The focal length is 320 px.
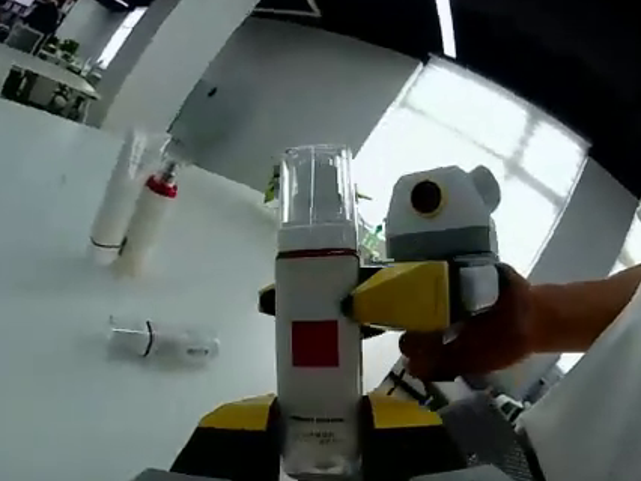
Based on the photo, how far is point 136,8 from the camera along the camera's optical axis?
3.734 metres

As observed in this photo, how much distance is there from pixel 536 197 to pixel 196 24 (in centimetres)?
322.0

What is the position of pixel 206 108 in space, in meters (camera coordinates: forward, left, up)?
(3.182, 1.259, 1.481)

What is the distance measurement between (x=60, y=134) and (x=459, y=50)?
9.996ft

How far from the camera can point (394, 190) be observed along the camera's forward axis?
220 mm

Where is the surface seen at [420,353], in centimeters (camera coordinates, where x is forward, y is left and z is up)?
(19.8, -6.8, -7.6)

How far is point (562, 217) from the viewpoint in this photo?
2106 mm

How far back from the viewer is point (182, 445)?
0.198m

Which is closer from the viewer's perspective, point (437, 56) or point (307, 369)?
point (307, 369)

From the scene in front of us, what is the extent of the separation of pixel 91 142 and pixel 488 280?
0.998m

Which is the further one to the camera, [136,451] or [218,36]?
[218,36]

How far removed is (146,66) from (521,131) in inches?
126.28

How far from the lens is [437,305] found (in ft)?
0.363

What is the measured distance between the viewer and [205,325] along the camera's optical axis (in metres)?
0.374

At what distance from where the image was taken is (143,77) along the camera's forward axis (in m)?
2.083

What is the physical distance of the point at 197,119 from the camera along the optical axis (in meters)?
3.202

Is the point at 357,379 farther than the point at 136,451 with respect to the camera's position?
No

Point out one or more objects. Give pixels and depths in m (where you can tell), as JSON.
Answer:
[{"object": "small clear bottle", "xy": [163, 343]}, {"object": "upright white pump bottle", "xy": [318, 317], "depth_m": 0.099}]
